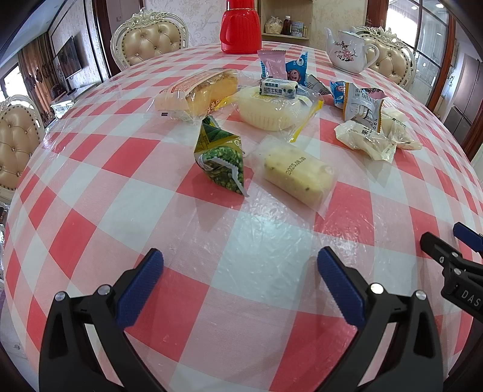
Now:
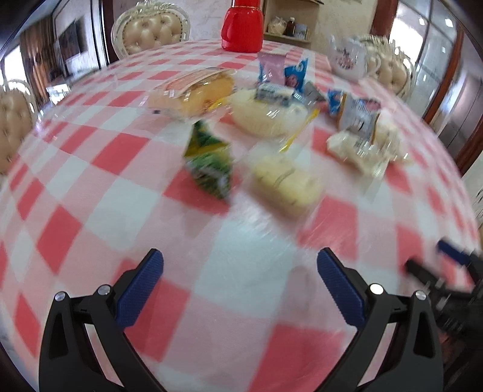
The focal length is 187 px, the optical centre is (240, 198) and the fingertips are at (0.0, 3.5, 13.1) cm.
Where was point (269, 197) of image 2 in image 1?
[282, 187]
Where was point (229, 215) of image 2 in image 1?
[244, 206]
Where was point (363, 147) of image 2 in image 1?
[371, 134]
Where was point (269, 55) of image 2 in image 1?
[269, 52]
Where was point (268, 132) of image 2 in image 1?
[275, 126]
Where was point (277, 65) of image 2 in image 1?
[278, 61]
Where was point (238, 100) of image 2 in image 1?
[244, 97]
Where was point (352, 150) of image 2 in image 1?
[360, 137]
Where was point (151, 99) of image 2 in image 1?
[157, 103]
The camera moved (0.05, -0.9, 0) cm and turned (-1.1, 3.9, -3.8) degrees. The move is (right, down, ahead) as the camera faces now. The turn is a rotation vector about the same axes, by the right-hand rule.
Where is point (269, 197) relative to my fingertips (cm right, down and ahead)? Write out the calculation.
Same point in image 1: (282, 187)
Lens distortion: small
With the camera's turn undone = (282, 187) rotated by (1.1, -3.9, 3.8) degrees = (270, 186)
Parallax in y = 186 - 197 = -11 px
Pixels from centre = 186 - 198 = -12 px
Depth = (focal length * move down - pixels from centre * move ahead) / parallax = (187 * (-0.9) - (-12) * 0) / (-11) = (-168.3 - 0) / (-11) = -168.3 / (-11) = 15.3 cm
Right of the camera = (x - centre x) * depth / focal length = (269 - 240) * 15.3 / 187 = 2.4 cm
Down from the camera = (y - centre y) * depth / focal length = (197 - 198) * 15.3 / 187 = -0.1 cm
From the fingertips = (right, down, depth) - fingertips = (2.4, -0.1, 15.3) - (0.0, 3.5, 13.1) = (2.4, -3.6, 2.2) cm
Between the fingers? no
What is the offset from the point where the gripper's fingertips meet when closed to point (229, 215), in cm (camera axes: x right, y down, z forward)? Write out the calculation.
Same point in image 1: (244, 206)
Lens distortion: small
With the camera's turn undone = (244, 206) rotated by (1.1, -3.9, 3.8) degrees = (231, 202)
Parallax in y = 202 - 215 = -13 px
Pixels from centre = 202 - 198 = 4 px
Depth = (focal length * move down - pixels from centre * move ahead) / parallax = (187 * (-0.9) - 4 * 0) / (-13) = (-168.3 - 0) / (-13) = -168.3 / (-13) = 12.9 cm
Right of the camera = (x - centre x) * depth / focal length = (229 - 240) * 12.9 / 187 = -0.8 cm
Down from the camera = (y - centre y) * depth / focal length = (215 - 198) * 12.9 / 187 = 1.2 cm
From the fingertips = (right, down, depth) - fingertips = (-0.8, 1.2, 12.9) - (0.0, 3.5, 13.1) = (-0.8, -2.3, -0.2) cm
Between the fingers? no
